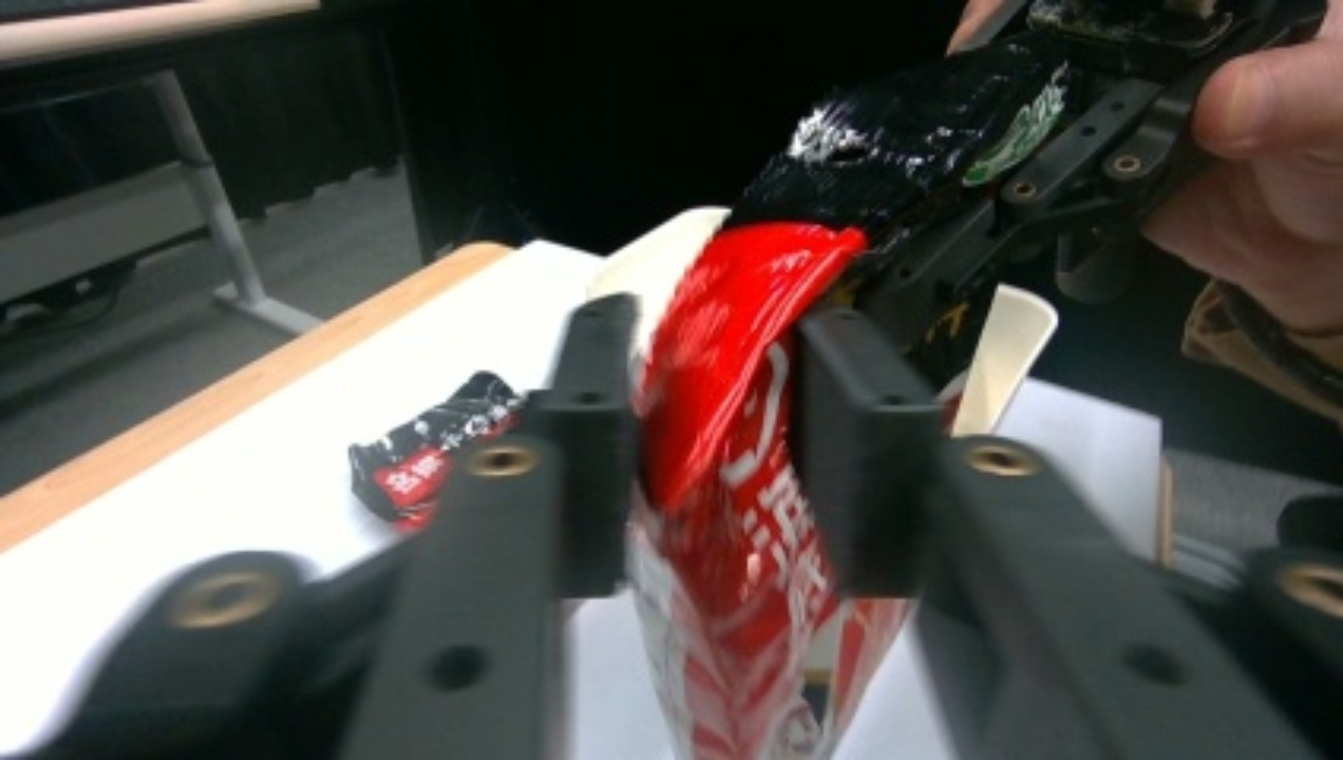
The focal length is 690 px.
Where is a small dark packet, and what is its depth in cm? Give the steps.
Pixel: (403, 463)
Edges: (368, 508), (487, 372)
Size in the image = √((487 − 368)² + (508 − 372)²) = 181 px
True size ≈ 10.6 cm
Depth = focal length × true size ÷ size in the image = 690 × 10.6 ÷ 181 = 40.4 cm
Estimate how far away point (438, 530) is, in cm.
6.8
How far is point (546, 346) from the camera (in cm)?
50.3
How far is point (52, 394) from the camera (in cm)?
147.8
